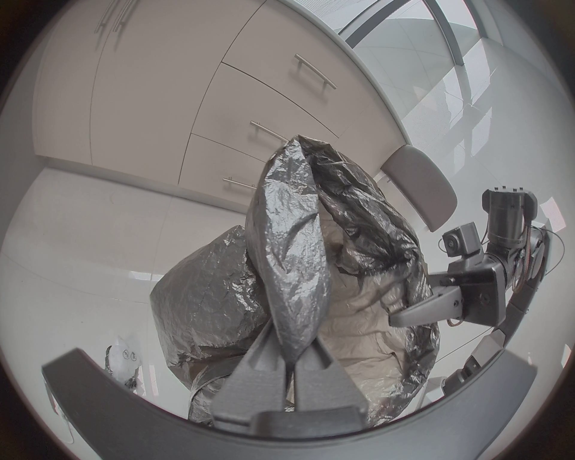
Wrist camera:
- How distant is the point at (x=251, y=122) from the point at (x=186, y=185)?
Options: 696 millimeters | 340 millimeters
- 340 millimeters
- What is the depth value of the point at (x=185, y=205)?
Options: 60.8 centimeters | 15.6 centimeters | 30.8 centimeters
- 60.8 centimeters
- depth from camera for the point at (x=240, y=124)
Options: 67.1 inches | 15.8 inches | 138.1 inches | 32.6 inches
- 15.8 inches
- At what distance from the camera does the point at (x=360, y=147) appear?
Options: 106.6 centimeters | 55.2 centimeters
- 55.2 centimeters
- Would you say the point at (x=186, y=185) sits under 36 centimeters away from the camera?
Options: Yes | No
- No
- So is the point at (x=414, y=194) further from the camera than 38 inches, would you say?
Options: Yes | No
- No
